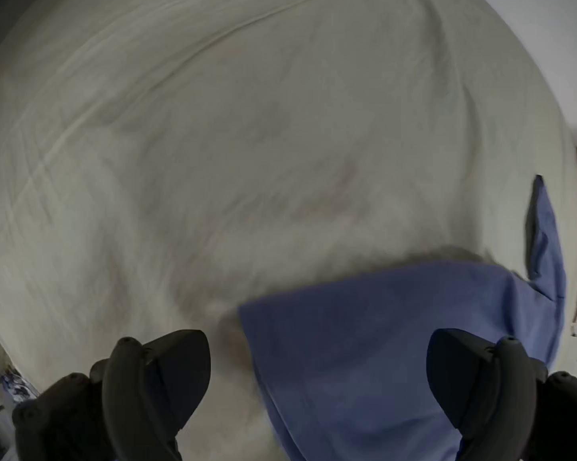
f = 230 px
1. distance camera the point at x=392, y=218
Give it in centimeters.
The estimated depth of the point at x=392, y=218 from the camera is 10.9 cm.
2. Not the pixel distance, the real one: how far is the point at x=392, y=218 from the point at x=419, y=97 (centimeters)?
The distance from the point at x=392, y=218 to the point at x=419, y=97 is 8.9 cm.
3. Could you estimate how far the point at x=424, y=222 is from the camera (centimeters)?
Measured from the camera, the point at x=424, y=222 is 11.2 cm away.
4. Estimate how far from the lens the point at x=408, y=136 is. Give it in centimeters.
From the look of it, the point at x=408, y=136 is 11.2 cm from the camera.
